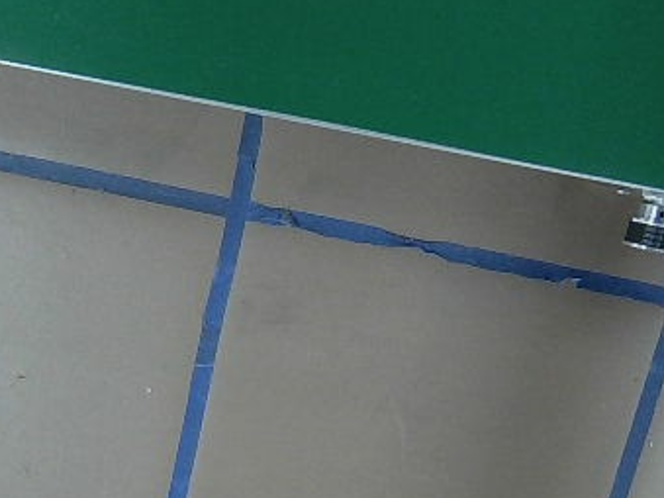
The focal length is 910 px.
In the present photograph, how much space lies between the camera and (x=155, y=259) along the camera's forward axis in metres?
0.466

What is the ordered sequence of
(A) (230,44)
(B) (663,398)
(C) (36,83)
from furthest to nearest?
(B) (663,398), (C) (36,83), (A) (230,44)

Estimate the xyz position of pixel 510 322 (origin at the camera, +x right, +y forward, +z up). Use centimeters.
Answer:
(9.4, 49.1, -3.9)

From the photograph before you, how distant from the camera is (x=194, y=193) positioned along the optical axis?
18.24 inches

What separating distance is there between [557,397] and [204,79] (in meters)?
0.259

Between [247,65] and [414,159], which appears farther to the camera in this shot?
[414,159]

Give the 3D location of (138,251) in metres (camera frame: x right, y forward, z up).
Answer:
(-0.100, 0.464, -0.001)

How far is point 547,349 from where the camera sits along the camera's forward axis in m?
0.496

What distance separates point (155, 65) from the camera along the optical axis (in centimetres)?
37.9

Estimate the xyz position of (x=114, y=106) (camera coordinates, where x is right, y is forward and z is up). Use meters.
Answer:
(-0.108, 0.452, 0.071)

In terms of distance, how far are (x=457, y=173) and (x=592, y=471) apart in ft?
0.597

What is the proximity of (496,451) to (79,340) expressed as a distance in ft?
0.765

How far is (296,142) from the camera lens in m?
0.465

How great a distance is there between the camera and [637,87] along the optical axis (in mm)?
403

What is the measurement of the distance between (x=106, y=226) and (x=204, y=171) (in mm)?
58

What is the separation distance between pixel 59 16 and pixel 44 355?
183mm

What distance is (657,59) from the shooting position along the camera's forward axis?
0.402 metres

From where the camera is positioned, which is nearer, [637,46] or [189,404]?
[637,46]

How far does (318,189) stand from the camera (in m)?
0.470

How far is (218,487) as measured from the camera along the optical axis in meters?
0.487

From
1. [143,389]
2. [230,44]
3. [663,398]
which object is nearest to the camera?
[230,44]

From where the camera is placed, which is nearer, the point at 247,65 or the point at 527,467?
the point at 247,65

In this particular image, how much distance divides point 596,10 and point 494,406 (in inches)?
8.28
